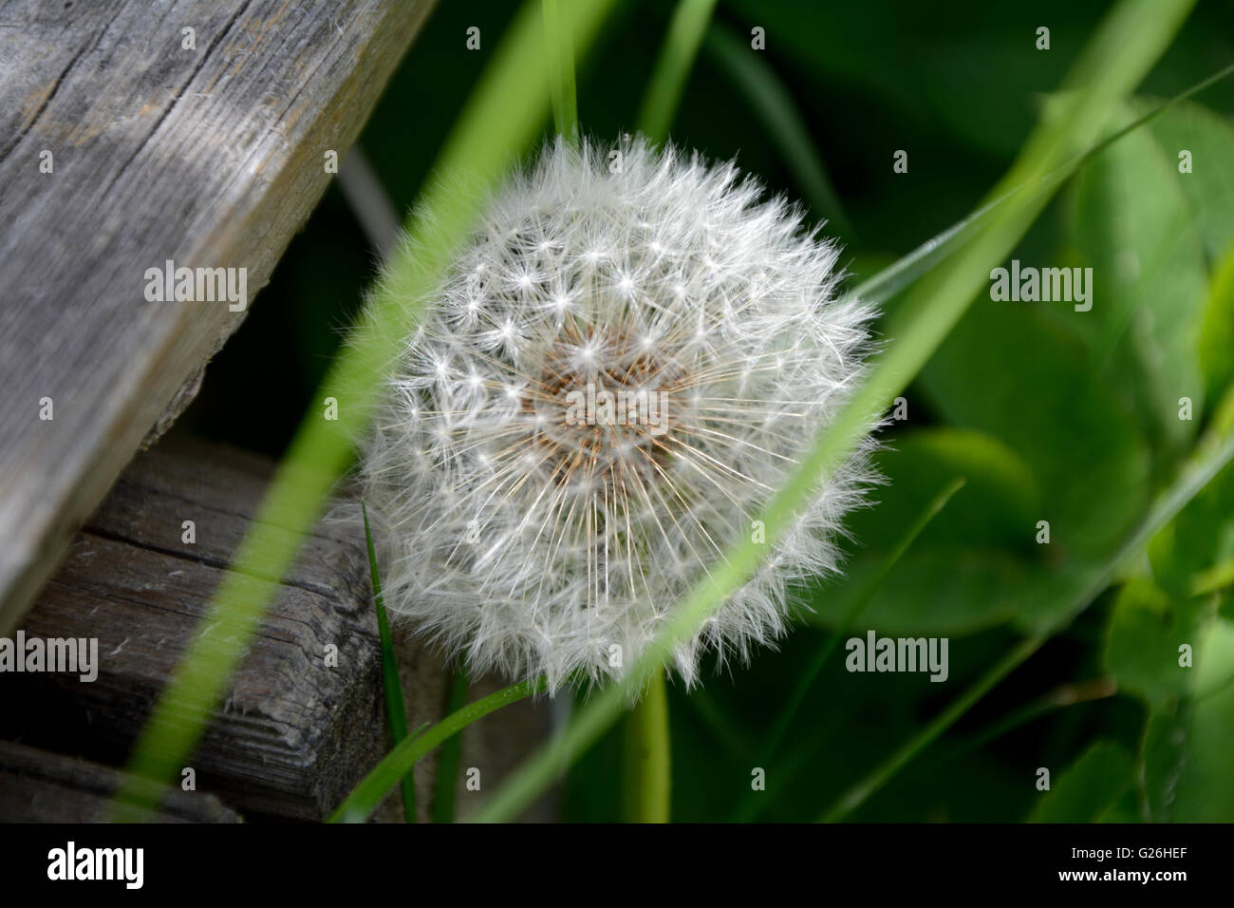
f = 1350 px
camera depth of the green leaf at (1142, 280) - 14 cm.
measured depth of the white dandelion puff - 12 cm.
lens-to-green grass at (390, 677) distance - 11 cm.
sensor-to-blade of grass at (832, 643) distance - 12 cm.
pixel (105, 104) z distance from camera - 11 cm.
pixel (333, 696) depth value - 11 cm.
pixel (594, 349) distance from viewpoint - 12 cm.
